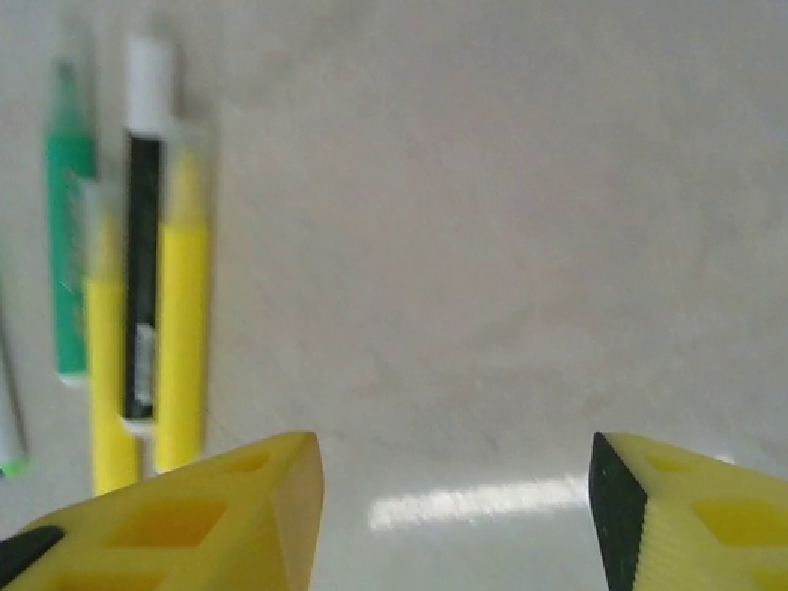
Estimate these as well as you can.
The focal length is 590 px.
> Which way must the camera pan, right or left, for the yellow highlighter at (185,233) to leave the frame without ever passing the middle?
right
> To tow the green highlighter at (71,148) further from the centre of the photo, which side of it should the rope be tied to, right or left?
left
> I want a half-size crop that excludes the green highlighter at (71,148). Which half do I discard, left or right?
left
